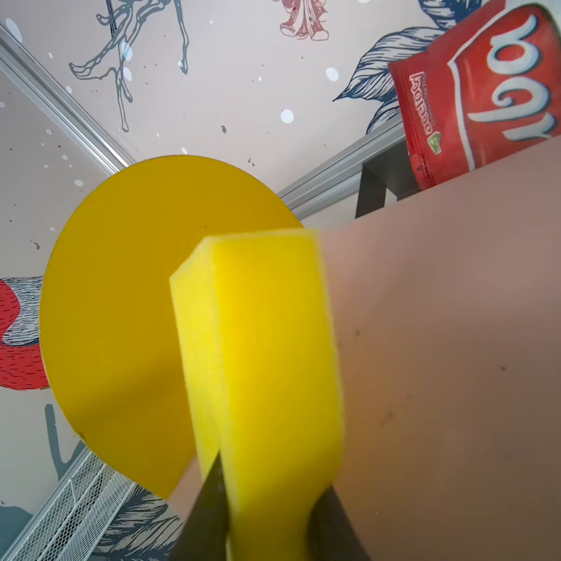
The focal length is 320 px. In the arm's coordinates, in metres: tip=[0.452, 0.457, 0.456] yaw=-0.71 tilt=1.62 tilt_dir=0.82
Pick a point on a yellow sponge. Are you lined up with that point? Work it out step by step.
Yellow sponge: at (257, 340)
Where the gripper would land if lowered straight down: (328, 515)
Offset right in the picture ≈ 0.029 m (as if seen from straight overhead; perspective puts the point's pixel left of the landing spot)
Offset up in the picture ≈ -0.014 m (as if seen from straight overhead; perspective puts the point's pixel above the landing spot)
Picture right, in the arm's axes = (cos(yaw), sin(yaw)) = (cos(-0.71), sin(-0.71)) = (0.758, -0.652)
Picture up, in the arm's axes = (-sin(yaw), cos(yaw)) = (0.652, 0.758)
Move = offset right × picture right + offset up × picture up = 0.029 × (0.758, -0.652) + (-0.014) × (0.652, 0.758) = (0.013, -0.030) m
New position = tip + move = (0.452, 0.457) + (0.013, -0.030) = (0.465, 0.427) m
Length of the move = √(0.013² + (-0.030)²) = 0.033 m
Lined up (within 0.02 m)? 0.033 ≥ 0.02, so no
